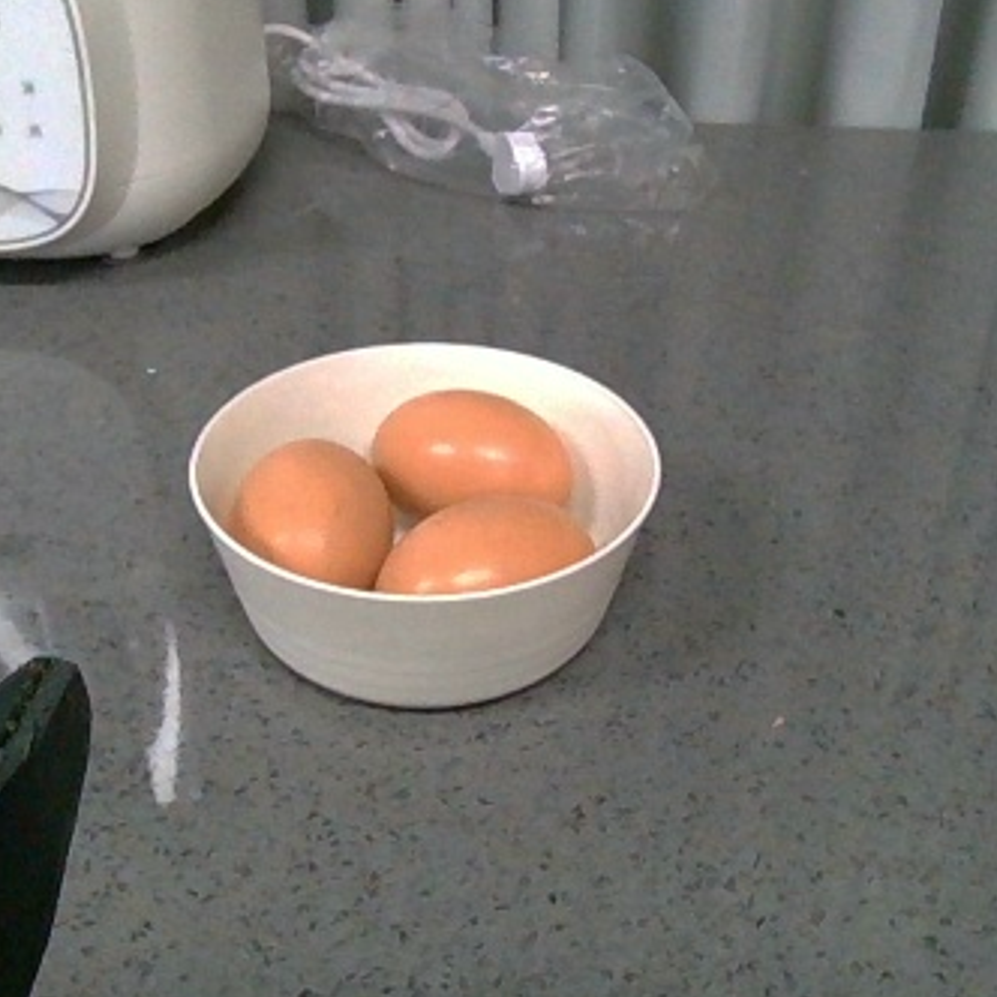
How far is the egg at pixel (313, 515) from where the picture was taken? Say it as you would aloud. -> Twelve inches
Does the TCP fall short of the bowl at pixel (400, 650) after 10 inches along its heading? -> No
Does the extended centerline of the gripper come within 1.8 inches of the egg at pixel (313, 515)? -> No
